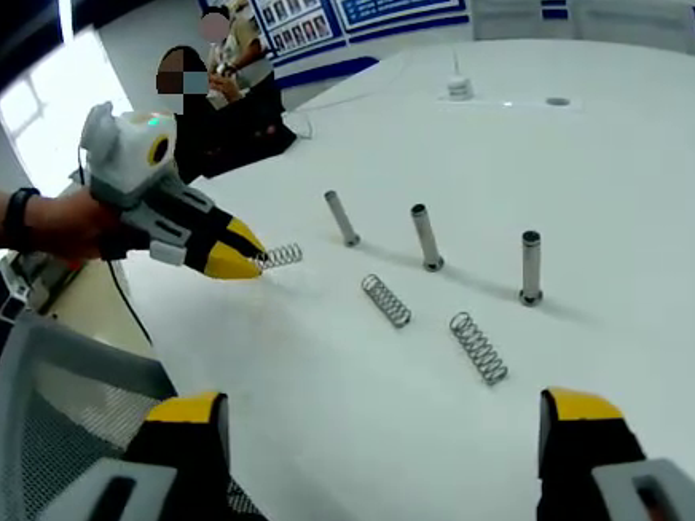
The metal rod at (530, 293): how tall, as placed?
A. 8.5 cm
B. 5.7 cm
B
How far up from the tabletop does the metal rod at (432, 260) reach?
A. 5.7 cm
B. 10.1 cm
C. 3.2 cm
A
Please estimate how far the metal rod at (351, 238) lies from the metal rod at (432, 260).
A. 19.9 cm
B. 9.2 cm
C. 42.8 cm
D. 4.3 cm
B
